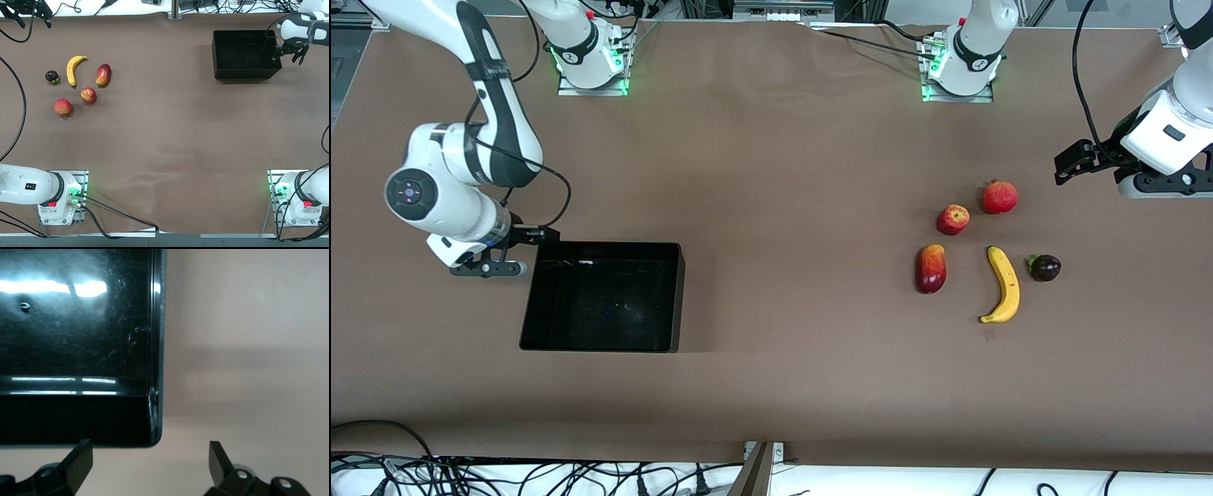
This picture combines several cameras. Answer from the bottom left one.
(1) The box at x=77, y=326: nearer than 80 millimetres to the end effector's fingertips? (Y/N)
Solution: N
